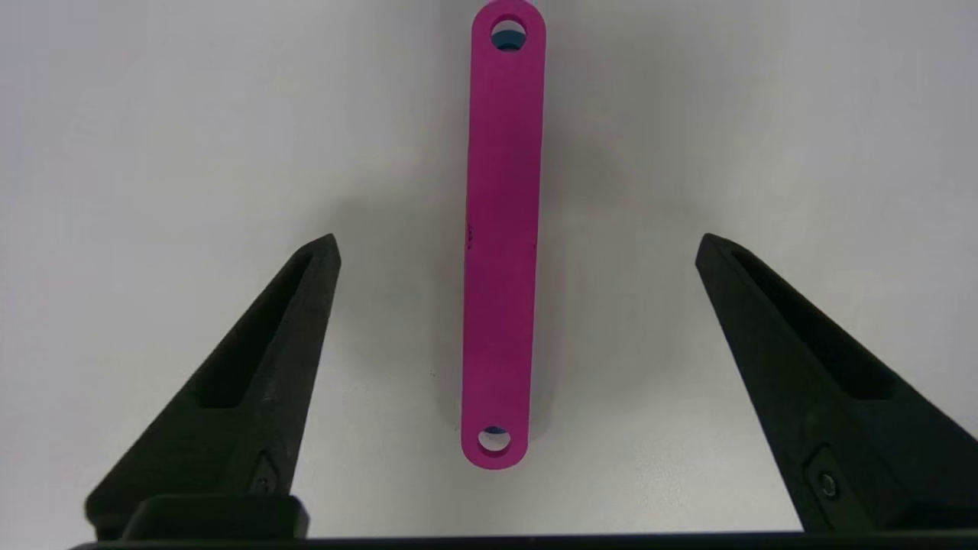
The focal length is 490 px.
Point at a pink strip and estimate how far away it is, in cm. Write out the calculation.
Position in the image: (507, 71)
Opposite edges: (467, 233), (536, 235)
Size in pixels = sqrt((536 - 467)**2 + (235 - 233)**2) = 69 px
Actual size ~ 1.9 cm
Distance from the camera = focal length * actual size / size in pixels = 490 * 1.9 / 69 = 13.5 cm
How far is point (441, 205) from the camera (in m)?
0.150
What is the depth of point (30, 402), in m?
0.162
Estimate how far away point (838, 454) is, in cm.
7.5
